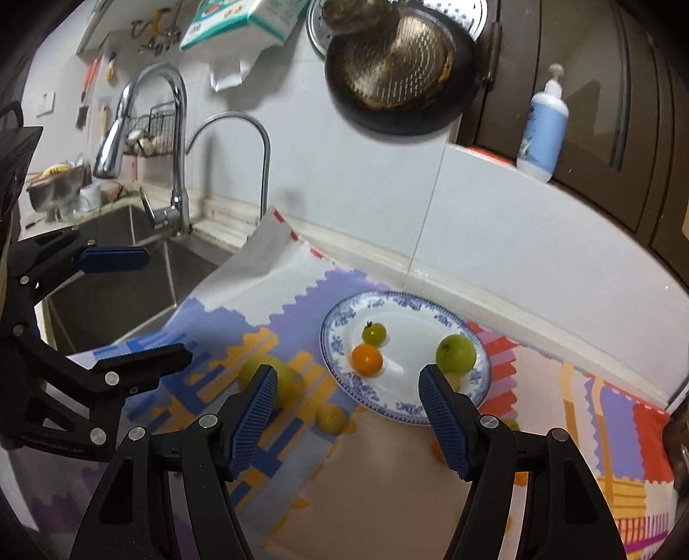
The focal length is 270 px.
> Give the 3D distance separating the point at [324, 499] and the point at [408, 430]. A rough figure will do.
10 centimetres
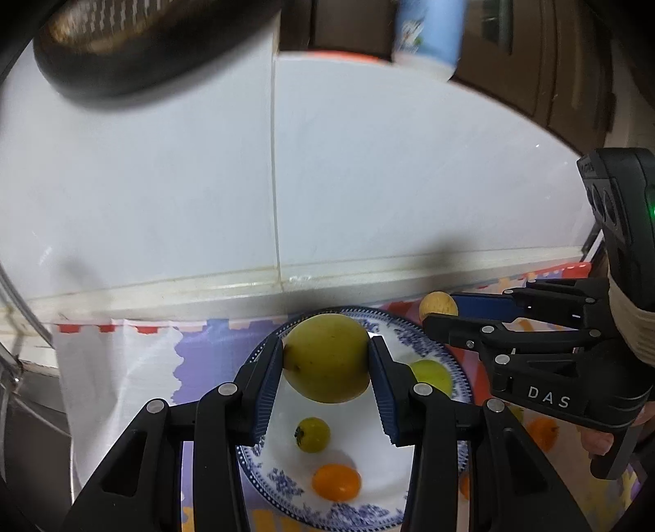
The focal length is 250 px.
> Give the 3D distance separating the point at [185, 122] and the point at [430, 396]. A rough figure will do.
20 centimetres
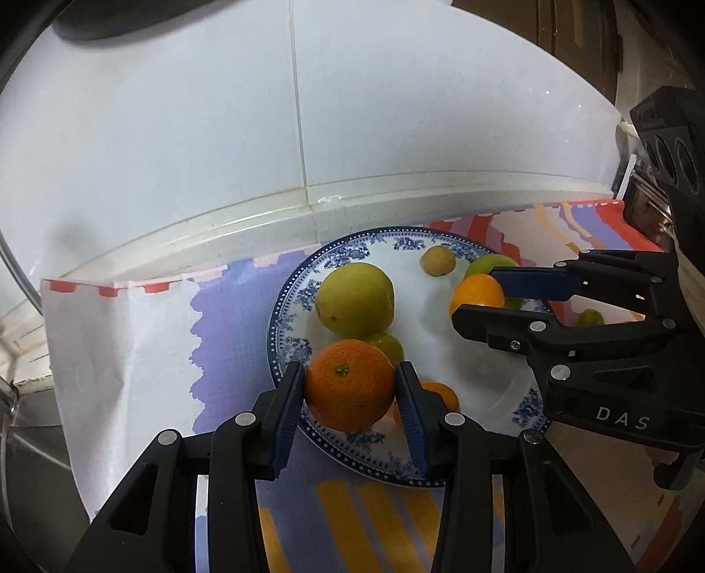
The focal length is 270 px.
> Give the 3D distance separating the point at [270, 526] and the point at [506, 192]. A rough figure will do.
38 centimetres
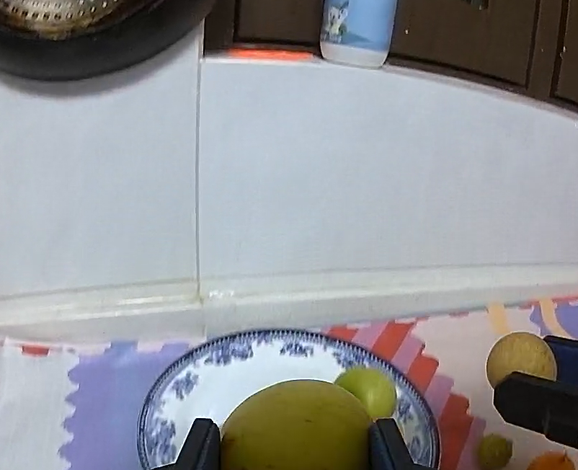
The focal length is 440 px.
> Give the 3D distance separating the point at [259, 406] and the point at [553, 205]. A rough figure will do.
46 centimetres
